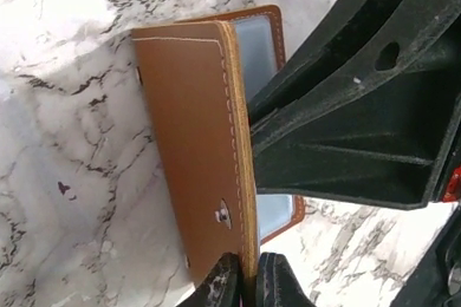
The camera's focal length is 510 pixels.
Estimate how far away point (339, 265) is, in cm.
30.5
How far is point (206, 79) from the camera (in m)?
0.128
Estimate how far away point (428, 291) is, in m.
0.417
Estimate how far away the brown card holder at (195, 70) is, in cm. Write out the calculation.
Physical size ≈ 6.4 cm
Edges: (204, 18), (250, 278)
Size in the image = √((250 - 204)² + (278 - 18)²) = 264 px
Depth = focal length · physical size / size in the image = 510 · 6.4 / 264 = 12.4 cm
